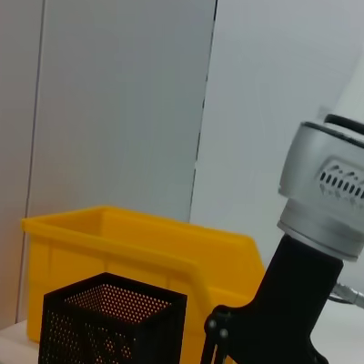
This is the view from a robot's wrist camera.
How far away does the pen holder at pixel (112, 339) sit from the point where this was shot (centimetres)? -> 33.4 cm
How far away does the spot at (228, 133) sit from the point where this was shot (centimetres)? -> 89.6 cm
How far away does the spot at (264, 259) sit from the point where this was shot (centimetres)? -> 88.6 cm
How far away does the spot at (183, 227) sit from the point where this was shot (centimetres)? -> 58.4 cm
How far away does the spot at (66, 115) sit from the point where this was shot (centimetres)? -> 59.6 cm
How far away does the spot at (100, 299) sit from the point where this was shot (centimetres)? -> 41.7 cm
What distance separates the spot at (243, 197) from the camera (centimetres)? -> 89.3 cm
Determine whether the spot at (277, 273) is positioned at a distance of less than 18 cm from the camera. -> no
